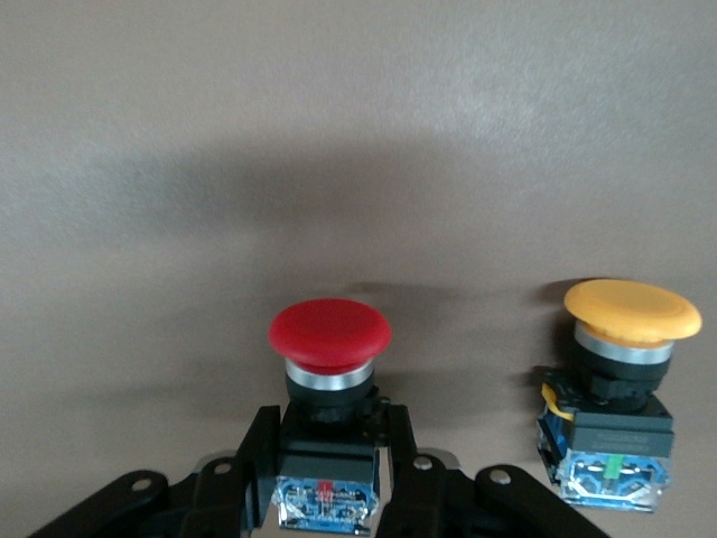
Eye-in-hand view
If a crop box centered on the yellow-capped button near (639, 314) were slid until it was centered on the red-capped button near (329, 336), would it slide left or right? left
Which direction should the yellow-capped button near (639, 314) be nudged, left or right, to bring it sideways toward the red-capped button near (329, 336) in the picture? left
